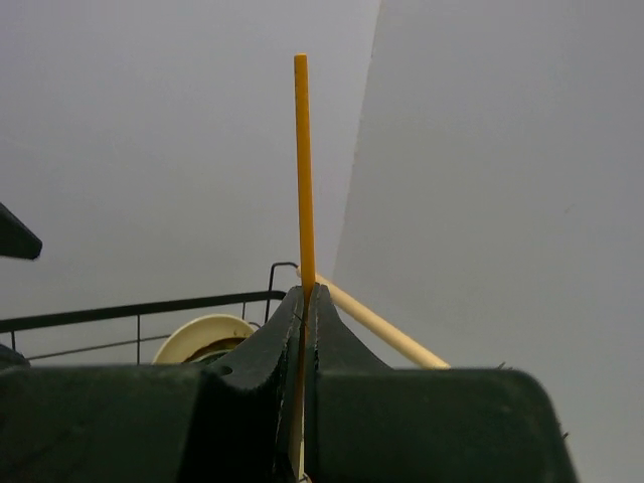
[INFO] farther target (the spot at pixel <269, 186>, the spot at pixel <492, 257>): the spot at pixel <269, 186>
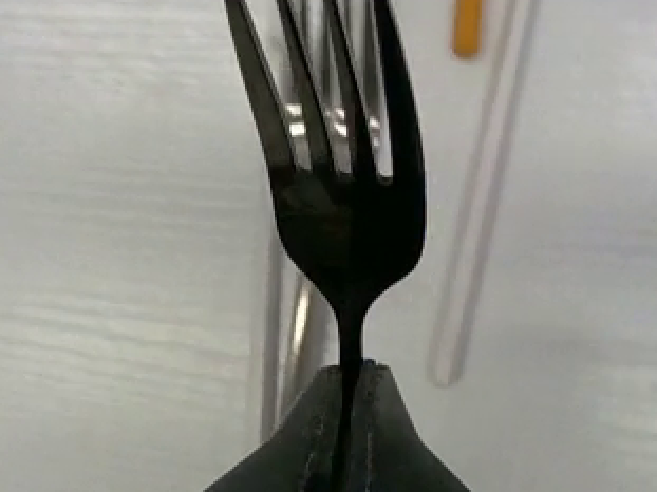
[INFO] farther target (the spot at pixel <360, 400>, the spot at pixel <121, 77>): the spot at pixel <121, 77>
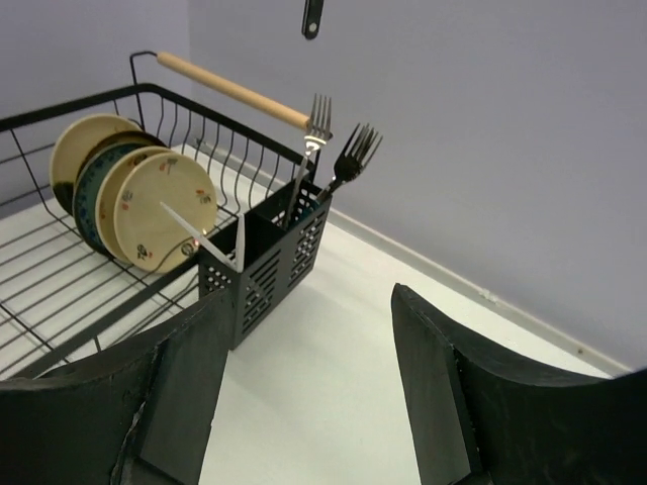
[INFO] farther target (the spot at pixel <176, 319>, the spot at pixel <497, 213>): the spot at pixel <497, 213>
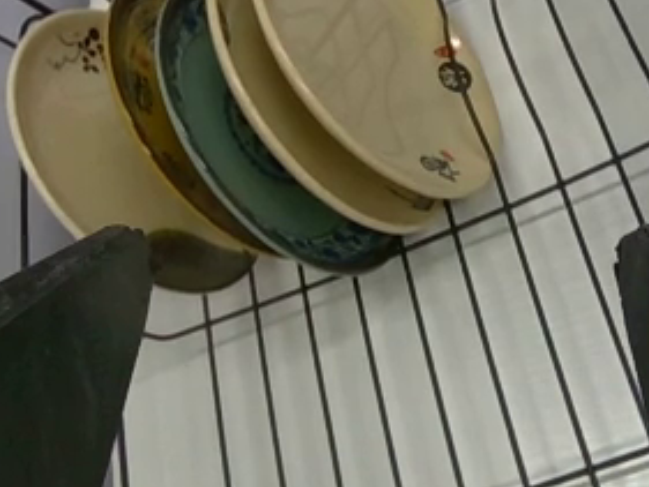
[INFO] farther target (the spot at pixel <631, 370>, the spot at pixel <421, 42>): the spot at pixel <421, 42>
